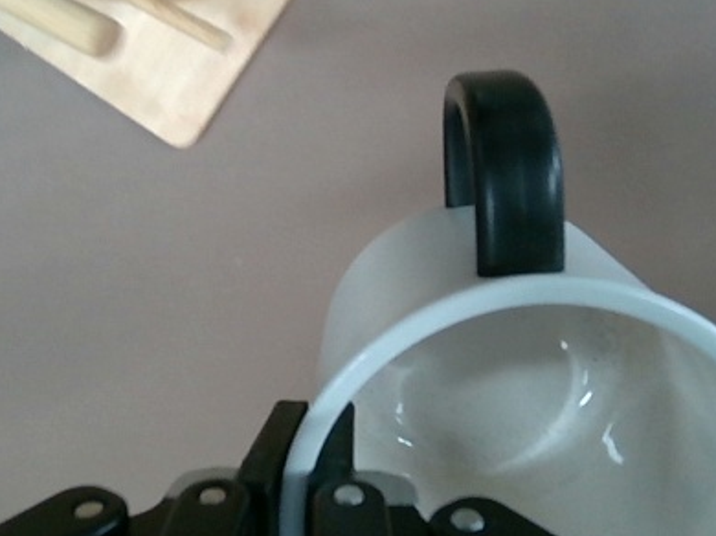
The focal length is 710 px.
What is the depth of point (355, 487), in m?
0.120
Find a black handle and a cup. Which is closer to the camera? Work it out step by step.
Black handle: pixel (502, 156), depth ~ 12.2 cm
Cup: pixel (511, 368), depth ~ 21.0 cm
Comparison: 12.2 < 21.0
Closer to the camera: black handle
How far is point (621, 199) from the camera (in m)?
0.508
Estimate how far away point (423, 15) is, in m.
0.481
